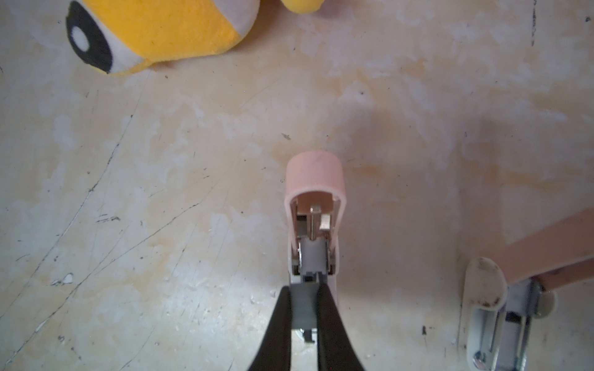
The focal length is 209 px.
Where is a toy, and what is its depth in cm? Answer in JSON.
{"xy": [154, 29], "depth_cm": 9.8}
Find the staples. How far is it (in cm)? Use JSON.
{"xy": [303, 310], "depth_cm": 8.5}
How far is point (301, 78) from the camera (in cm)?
14.2
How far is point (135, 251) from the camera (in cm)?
13.8
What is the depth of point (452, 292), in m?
0.131
